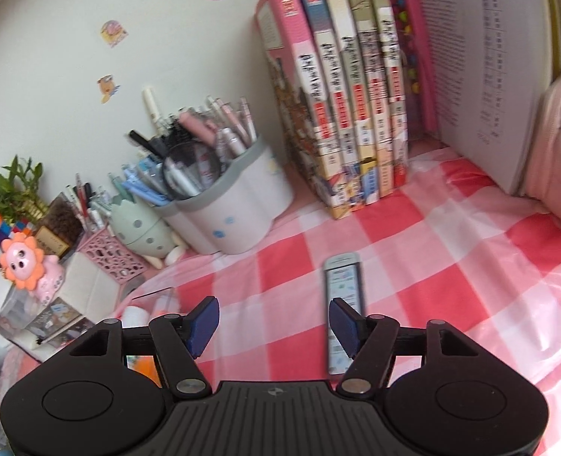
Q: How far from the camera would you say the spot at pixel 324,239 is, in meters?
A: approx. 0.269 m
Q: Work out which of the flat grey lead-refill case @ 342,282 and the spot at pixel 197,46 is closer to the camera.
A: the flat grey lead-refill case @ 342,282
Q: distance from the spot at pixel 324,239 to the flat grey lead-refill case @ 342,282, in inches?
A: approx. 2.3 in
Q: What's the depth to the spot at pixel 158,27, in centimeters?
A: approx. 25.8 cm
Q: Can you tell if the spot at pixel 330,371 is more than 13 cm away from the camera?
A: yep
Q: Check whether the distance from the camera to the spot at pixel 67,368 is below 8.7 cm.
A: yep
